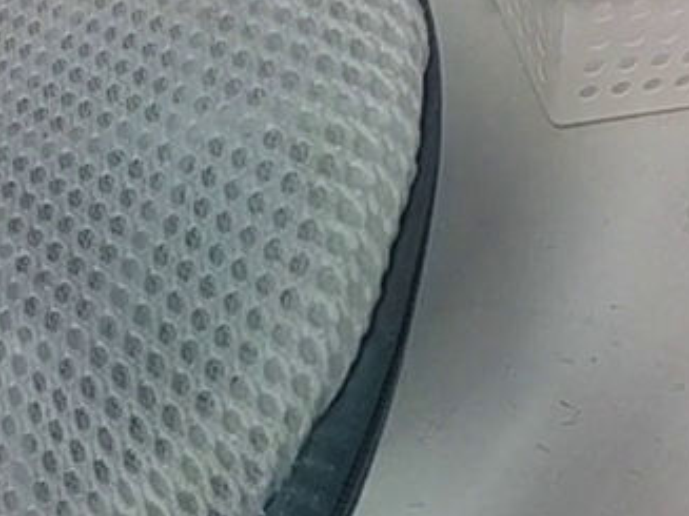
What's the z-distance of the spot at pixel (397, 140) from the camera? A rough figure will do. 9 cm
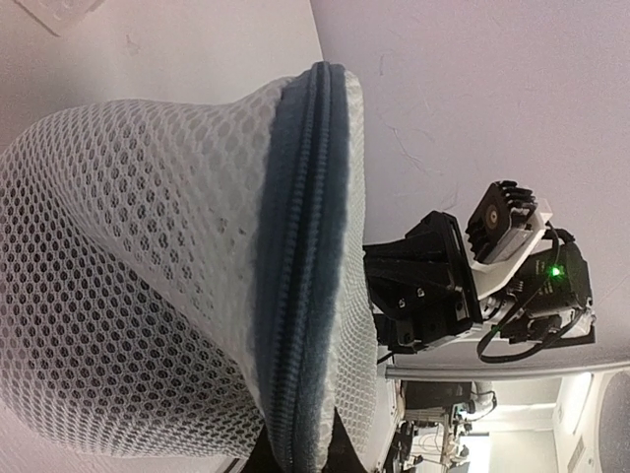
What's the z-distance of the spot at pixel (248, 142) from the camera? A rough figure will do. 8 cm
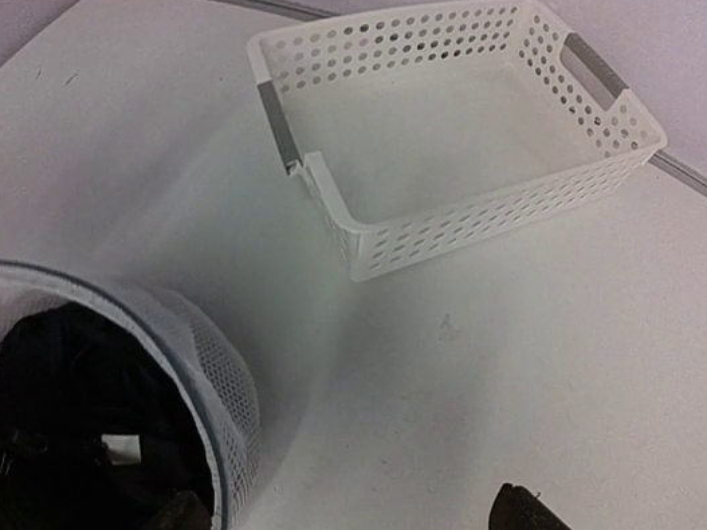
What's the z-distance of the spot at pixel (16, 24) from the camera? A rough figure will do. 46 cm
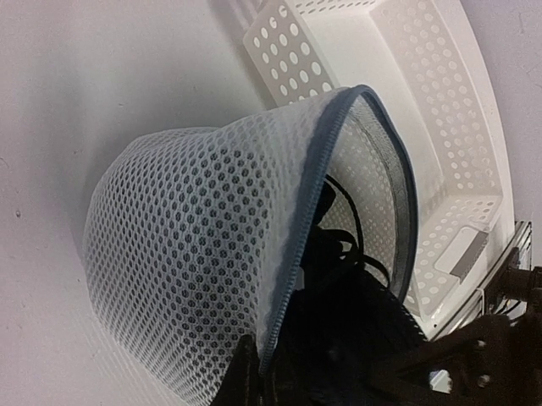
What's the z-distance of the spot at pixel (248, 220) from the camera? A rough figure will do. 9 cm
